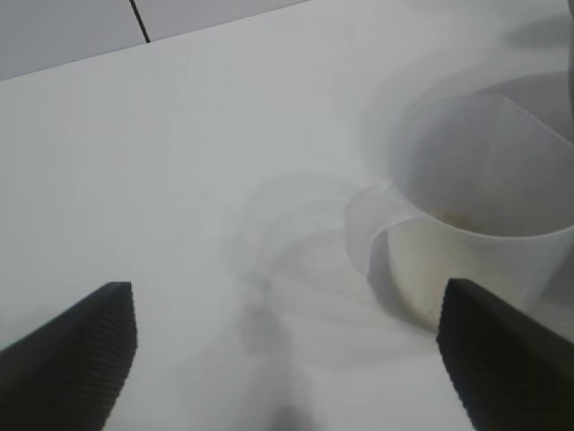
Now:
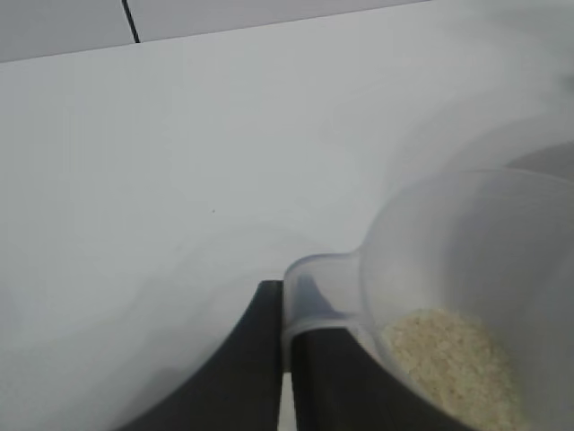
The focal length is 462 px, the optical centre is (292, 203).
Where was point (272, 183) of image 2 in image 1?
[273, 139]
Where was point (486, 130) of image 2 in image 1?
[439, 80]
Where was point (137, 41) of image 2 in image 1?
[148, 41]
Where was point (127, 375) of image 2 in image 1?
[187, 277]
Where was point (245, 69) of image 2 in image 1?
[241, 54]
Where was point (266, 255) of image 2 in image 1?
[275, 190]
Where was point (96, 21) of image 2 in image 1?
[113, 28]
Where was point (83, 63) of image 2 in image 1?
[107, 64]
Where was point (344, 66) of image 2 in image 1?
[323, 42]
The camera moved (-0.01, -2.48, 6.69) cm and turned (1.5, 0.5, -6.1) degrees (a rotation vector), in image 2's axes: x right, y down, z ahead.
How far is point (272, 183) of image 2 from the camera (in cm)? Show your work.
Match in image 1: (273, 139)
Lens distortion: small
Corrected for the turn = (273, 139) rotated by (-1.5, -0.5, 6.1) degrees = (275, 149)
Disparity in y = 149 − 183 = -34 px
Pixels from centre = 149 − 203 = -54 px
Depth = (focal length × move down − pixels from centre × move ahead) / disparity = (462 × (-2.48) − (-54) × 6.69) / (-34) = (-1145.76 − (-361.26)) / (-34) = -784.5 / (-34) = 23.1 cm
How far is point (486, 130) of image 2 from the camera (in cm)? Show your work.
Match in image 1: (439, 80)
Lens distortion: small
Corrected for the turn = (439, 80) rotated by (-1.5, -0.5, 6.1) degrees = (445, 109)
Disparity in x = 445 − 486 = -41 px
Pixels from centre = 445 − 292 = 153 px
Depth = (focal length × move right − pixels from centre × move ahead) / disparity = (462 × (-0.01) − 153 × 6.69) / (-41) = (-4.62 − 1023.57) / (-41) = -1028.19 / (-41) = 25.1 cm
